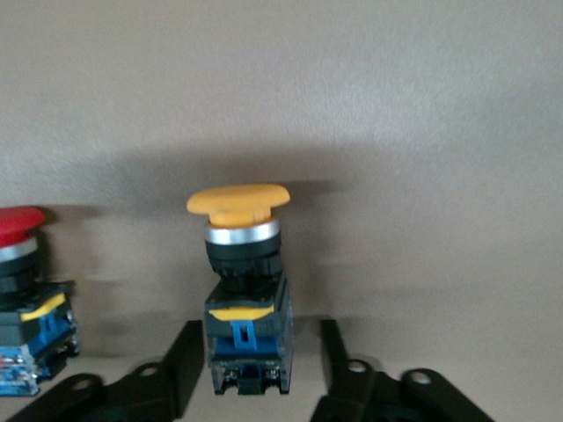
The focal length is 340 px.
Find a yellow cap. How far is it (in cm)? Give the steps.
Position in the image: (243, 206)
Opposite edges: (189, 211), (288, 200)
Size in pixels = sqrt((288 - 189)^2 + (211 - 200)^2) = 100 px
True size: about 3.7 cm
Depth = focal length * true size / size in pixels = 340 * 3.7 / 100 = 12.6 cm
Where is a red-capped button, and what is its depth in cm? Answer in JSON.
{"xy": [18, 220], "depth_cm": 14.0}
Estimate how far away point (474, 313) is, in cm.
15.2
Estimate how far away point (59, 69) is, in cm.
14.3
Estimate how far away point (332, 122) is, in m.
0.14
